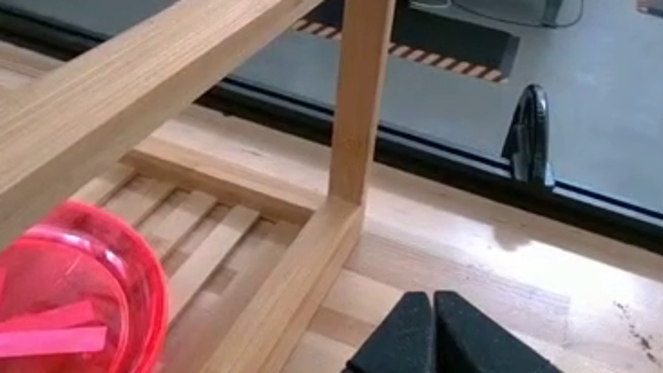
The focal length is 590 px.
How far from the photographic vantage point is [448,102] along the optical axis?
2.19 m

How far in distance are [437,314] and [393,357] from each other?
0.060 ft

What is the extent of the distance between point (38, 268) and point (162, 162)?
0.09m

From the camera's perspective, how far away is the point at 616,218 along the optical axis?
34.2 cm

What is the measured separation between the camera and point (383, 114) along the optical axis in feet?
6.82

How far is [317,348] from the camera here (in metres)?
0.27

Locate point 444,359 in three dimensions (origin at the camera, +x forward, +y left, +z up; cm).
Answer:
(8.3, -1.6, -2.5)

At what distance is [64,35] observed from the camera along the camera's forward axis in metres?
0.46

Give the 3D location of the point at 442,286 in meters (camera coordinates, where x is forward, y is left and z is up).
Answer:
(0.307, -0.059, -0.053)

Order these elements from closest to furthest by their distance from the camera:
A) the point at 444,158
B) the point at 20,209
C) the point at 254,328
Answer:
1. the point at 20,209
2. the point at 254,328
3. the point at 444,158

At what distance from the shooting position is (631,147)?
2.06 m

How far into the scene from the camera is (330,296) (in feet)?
0.98

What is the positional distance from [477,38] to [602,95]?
60.5 cm

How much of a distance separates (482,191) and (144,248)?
202 mm

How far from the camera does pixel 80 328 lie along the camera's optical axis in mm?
258

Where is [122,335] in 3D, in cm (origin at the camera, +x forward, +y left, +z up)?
(25.7, 8.9, -6.4)

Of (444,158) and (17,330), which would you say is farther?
(444,158)

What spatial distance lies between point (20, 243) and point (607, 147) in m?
2.09

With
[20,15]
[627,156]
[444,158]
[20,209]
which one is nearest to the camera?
[20,209]

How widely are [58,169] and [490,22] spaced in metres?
2.92

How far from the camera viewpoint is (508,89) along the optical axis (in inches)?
90.71

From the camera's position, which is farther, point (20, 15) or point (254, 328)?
point (20, 15)

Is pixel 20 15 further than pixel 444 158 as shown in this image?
Yes
